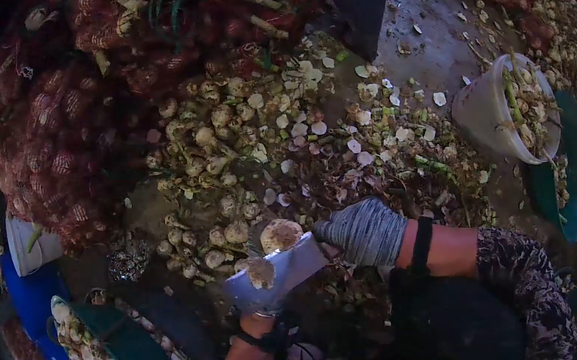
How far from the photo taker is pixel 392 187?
1.637 ft

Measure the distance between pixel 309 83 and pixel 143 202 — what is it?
2.094 feet

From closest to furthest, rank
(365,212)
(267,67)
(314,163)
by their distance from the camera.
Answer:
(365,212), (267,67), (314,163)

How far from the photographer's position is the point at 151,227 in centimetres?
65.5

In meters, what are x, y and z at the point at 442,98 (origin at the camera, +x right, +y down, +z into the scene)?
(0.430, -0.246, 0.517)

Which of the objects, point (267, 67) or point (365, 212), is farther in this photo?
point (267, 67)

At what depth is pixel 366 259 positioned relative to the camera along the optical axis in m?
0.277

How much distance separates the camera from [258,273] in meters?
0.250

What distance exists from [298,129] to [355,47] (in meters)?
0.286

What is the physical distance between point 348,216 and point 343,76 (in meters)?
0.432

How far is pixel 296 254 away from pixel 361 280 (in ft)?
1.166

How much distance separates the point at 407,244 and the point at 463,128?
16.48 inches

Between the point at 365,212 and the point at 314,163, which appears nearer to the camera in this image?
the point at 365,212

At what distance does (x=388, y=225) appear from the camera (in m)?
0.279

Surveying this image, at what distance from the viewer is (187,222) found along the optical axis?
618mm

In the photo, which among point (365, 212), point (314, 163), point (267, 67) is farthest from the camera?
point (314, 163)

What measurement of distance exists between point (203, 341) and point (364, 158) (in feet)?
2.778

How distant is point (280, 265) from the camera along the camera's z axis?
0.887 ft

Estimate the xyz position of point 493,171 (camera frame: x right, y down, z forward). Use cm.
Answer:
(62.7, -4.4, 49.4)

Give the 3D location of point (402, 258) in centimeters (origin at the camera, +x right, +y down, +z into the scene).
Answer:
(15.2, 10.4, 26.6)

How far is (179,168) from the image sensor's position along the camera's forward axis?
21.09 inches

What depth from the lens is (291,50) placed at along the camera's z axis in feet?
1.808
